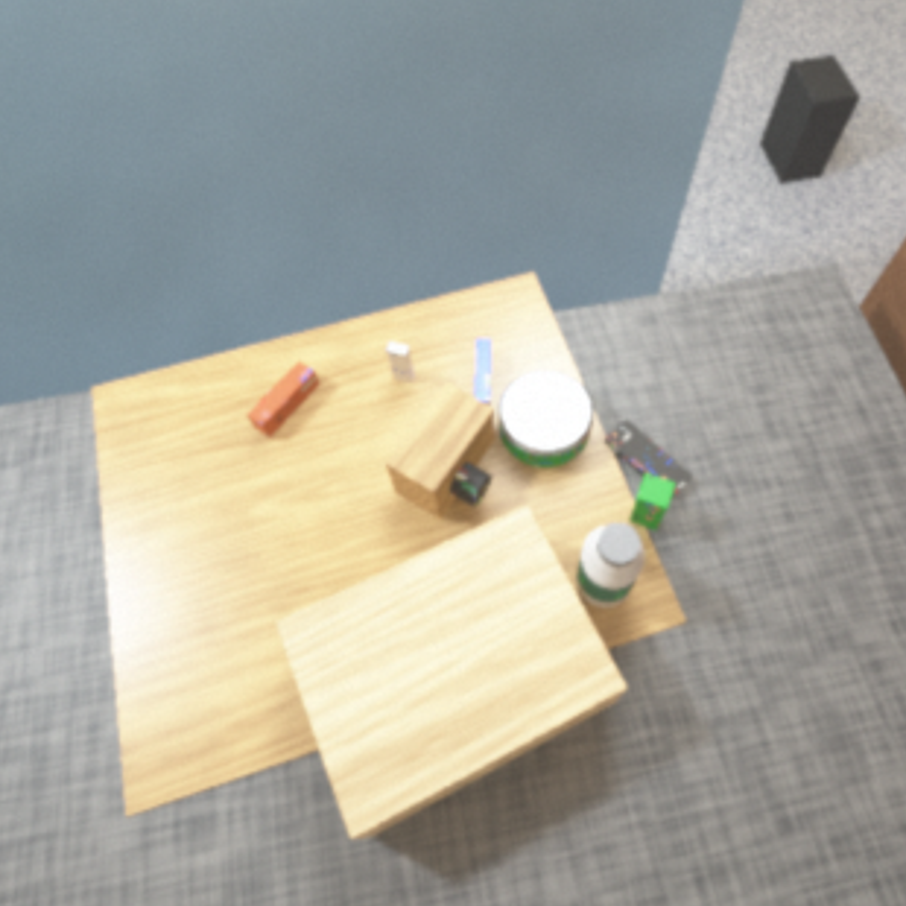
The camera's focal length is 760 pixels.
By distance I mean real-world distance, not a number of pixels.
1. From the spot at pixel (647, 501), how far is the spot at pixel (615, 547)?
7.5 centimeters
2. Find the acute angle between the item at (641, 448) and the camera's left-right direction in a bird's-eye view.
49 deg
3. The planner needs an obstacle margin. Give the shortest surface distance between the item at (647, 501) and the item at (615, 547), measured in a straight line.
3.3 centimeters
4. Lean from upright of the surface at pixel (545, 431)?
89 deg
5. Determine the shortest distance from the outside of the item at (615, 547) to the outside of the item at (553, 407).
8.4 centimeters
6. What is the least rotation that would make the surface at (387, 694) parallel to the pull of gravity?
90 deg
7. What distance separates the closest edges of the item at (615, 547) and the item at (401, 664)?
1.8 centimeters
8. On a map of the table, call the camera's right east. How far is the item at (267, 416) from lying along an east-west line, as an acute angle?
54 deg
